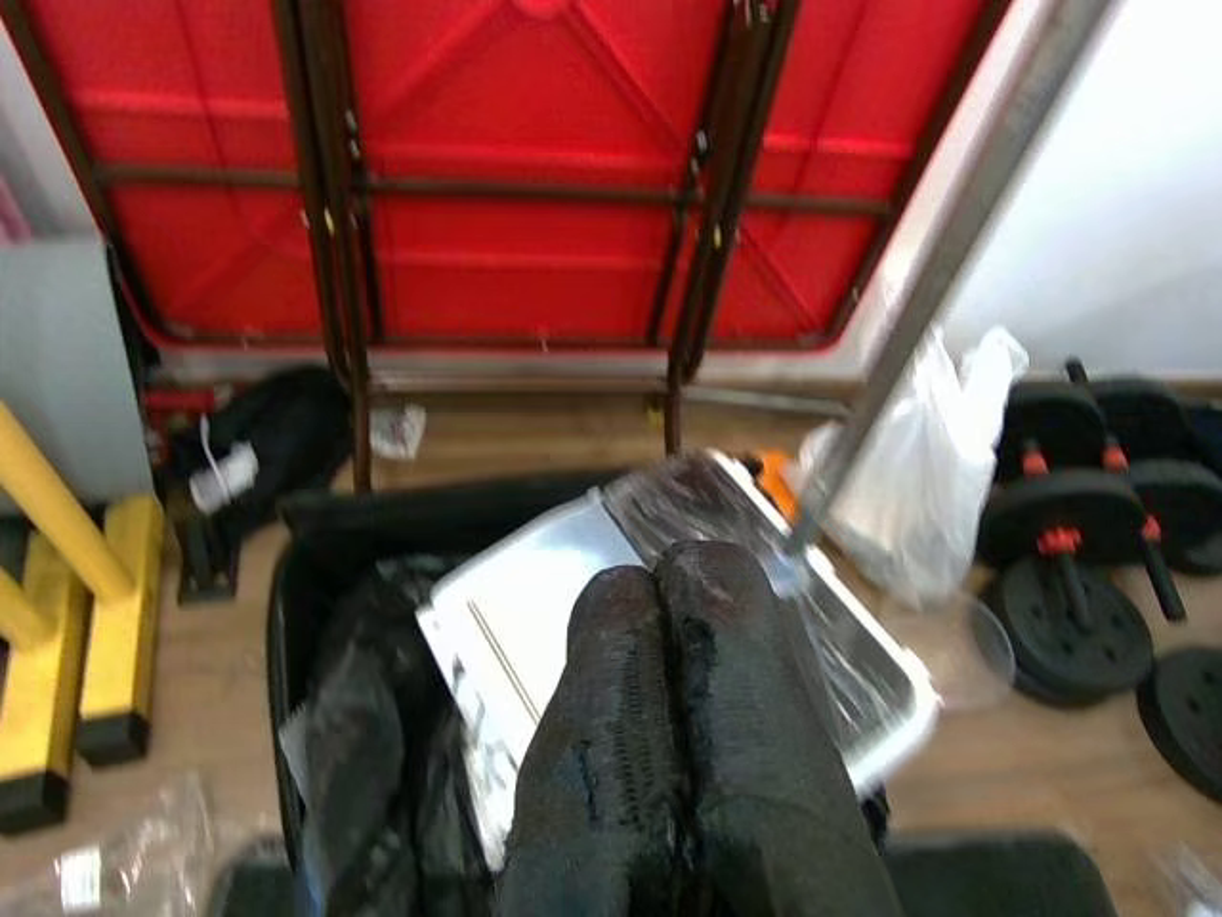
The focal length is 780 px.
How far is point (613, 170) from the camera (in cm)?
80.8
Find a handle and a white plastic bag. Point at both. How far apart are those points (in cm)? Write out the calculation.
Handle: pixel (1156, 564), depth: about 103.0 cm
White plastic bag: pixel (905, 511), depth: about 102.5 cm
Difference across the image: about 34.2 cm
Depth difference = 103.0 - 102.5 = 0.5 cm
Total distance = sqrt(difference across the image^2 + depth difference^2) = sqrt(34.2^2 + 0.5^2) = 34.2 cm
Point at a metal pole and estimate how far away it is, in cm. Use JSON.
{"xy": [1051, 56], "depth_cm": 29.7}
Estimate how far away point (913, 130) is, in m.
0.831
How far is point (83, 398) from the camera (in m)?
0.727
